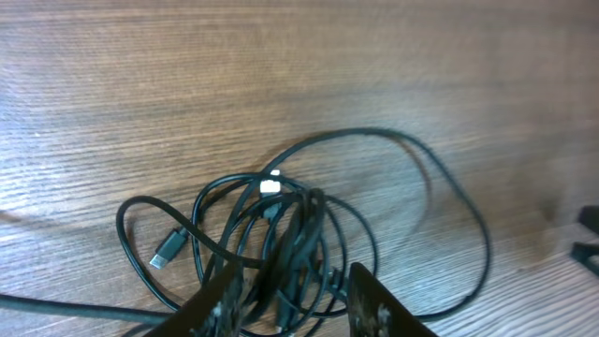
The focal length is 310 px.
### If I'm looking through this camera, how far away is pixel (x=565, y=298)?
It's 11.9 inches away.

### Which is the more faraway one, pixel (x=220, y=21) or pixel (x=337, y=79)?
Pixel (x=337, y=79), it's more distant.

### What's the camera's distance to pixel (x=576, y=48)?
I'd estimate 11.7 inches.

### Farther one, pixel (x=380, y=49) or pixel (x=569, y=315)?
Pixel (x=569, y=315).

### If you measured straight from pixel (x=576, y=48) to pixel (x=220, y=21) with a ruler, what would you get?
~13.5 inches

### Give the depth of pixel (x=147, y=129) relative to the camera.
Somewhere near 6.6 inches.

